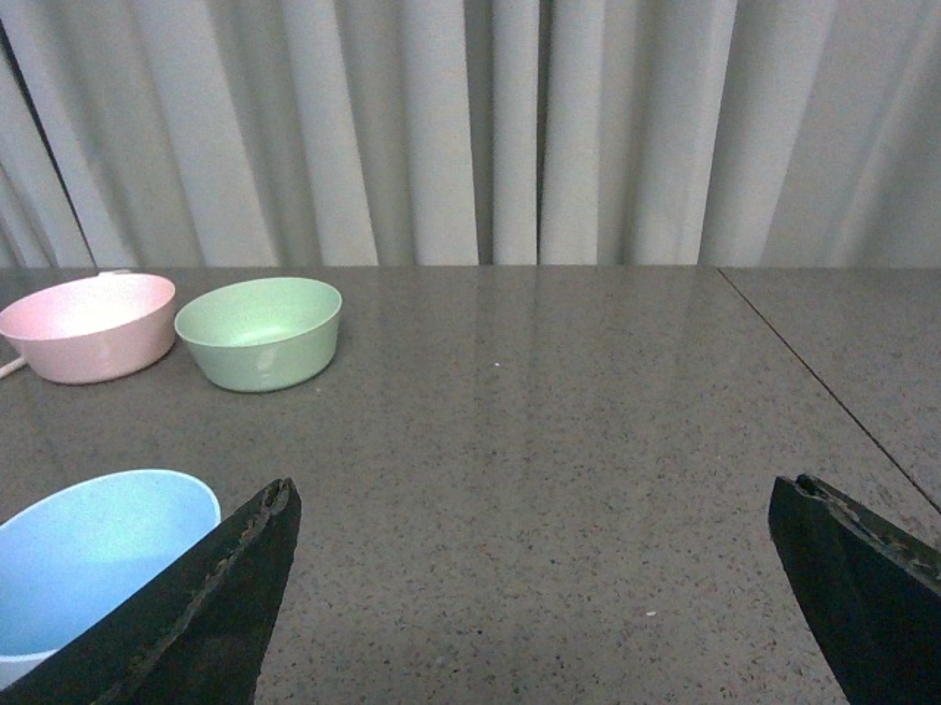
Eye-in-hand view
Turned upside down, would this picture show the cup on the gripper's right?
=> yes
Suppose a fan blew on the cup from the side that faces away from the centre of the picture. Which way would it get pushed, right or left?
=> right
